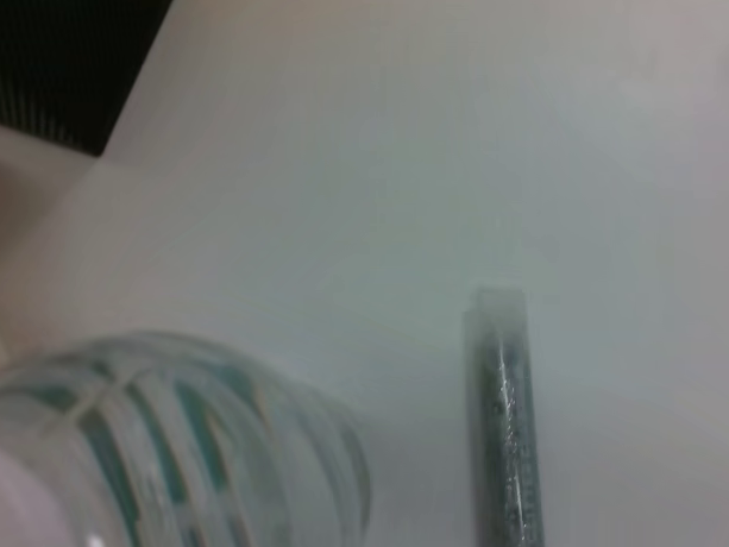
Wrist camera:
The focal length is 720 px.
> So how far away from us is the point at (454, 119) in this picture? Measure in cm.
Approx. 23.1 centimetres
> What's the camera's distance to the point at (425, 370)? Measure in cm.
Approx. 21.3 centimetres
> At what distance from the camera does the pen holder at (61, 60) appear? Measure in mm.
Approx. 199 millimetres
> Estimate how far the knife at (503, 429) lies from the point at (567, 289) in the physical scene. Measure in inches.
Approx. 1.8 inches
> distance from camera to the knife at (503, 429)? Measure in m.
Approx. 0.207 metres
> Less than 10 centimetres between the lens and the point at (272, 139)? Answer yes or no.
No
